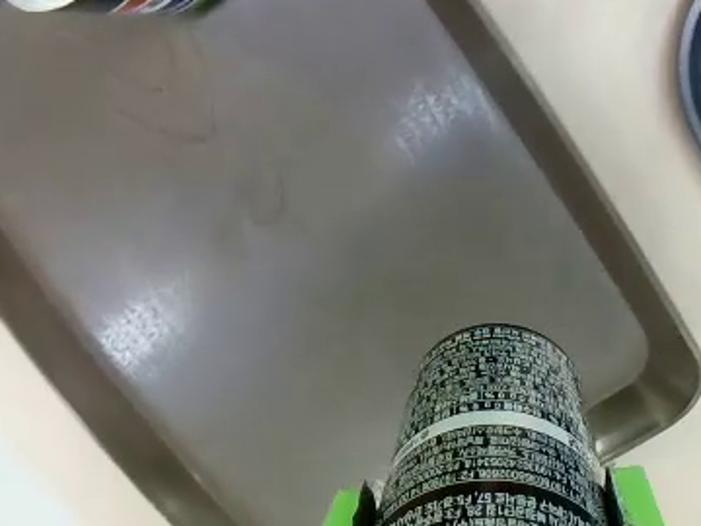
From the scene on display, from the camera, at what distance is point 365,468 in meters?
0.366

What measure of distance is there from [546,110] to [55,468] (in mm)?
359

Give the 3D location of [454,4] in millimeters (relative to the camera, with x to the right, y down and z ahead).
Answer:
(42, -110, 285)

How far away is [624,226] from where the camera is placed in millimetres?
296

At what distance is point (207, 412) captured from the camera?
1.227 feet

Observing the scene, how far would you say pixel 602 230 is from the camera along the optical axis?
302mm

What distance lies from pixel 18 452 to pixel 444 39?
36.1cm

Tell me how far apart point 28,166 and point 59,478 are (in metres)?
0.200

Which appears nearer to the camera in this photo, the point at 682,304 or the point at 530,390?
the point at 530,390

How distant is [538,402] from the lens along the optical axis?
0.484ft

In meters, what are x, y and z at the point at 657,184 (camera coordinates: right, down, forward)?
(0.136, -0.037, 0.295)

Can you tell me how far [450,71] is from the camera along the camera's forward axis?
0.970 ft

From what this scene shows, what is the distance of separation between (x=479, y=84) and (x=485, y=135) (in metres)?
0.022

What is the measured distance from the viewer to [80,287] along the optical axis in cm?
36.5

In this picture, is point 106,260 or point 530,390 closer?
point 530,390

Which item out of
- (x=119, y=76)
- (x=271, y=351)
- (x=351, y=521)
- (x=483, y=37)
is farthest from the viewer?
(x=271, y=351)

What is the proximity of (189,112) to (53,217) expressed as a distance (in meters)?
0.100

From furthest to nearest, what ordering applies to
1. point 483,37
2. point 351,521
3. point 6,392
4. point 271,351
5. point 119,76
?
point 6,392, point 271,351, point 119,76, point 483,37, point 351,521

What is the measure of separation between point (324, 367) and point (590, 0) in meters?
0.215

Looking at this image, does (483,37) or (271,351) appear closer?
(483,37)

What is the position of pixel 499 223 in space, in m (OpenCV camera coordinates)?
(0.066, -0.018, 0.312)

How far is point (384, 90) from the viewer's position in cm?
30.4

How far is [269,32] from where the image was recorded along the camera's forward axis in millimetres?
305
